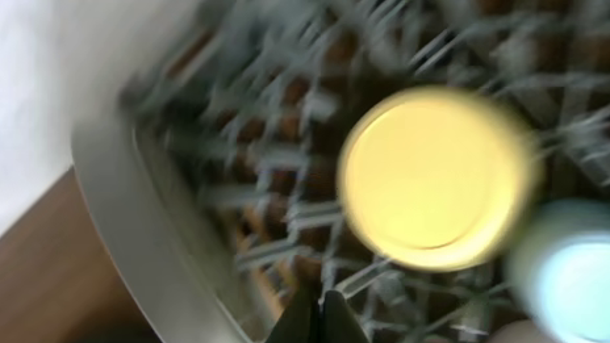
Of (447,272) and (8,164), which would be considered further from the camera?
(8,164)

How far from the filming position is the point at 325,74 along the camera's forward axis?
1.145 feet

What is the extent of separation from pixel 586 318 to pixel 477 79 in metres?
0.170

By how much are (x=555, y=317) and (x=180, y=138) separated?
0.321 meters

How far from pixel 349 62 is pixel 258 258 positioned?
181 millimetres

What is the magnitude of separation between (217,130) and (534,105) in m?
0.258

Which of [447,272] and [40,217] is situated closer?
[447,272]

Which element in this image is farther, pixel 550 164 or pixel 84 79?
pixel 84 79

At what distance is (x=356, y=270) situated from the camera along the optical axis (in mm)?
337

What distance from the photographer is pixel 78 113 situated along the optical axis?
44.0 cm

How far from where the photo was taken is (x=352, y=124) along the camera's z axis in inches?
13.37

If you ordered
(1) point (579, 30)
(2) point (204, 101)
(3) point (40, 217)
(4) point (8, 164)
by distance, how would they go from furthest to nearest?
(3) point (40, 217), (4) point (8, 164), (2) point (204, 101), (1) point (579, 30)

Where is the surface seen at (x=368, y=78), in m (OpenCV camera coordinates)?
(0.050, -0.074, 0.333)

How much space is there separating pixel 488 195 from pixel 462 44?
0.430ft

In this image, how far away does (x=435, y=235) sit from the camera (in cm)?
23.4

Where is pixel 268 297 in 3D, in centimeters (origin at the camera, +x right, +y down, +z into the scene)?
(-3.0, 10.5, 36.2)

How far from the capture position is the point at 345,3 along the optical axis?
32.5cm

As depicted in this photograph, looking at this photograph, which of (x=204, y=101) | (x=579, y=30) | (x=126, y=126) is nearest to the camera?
(x=579, y=30)

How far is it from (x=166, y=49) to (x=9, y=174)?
0.796ft

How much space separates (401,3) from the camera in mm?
314

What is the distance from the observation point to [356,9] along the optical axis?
32.5 centimetres

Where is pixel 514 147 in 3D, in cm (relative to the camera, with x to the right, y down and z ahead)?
(11.3, -1.3, 22.5)

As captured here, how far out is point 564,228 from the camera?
0.206m
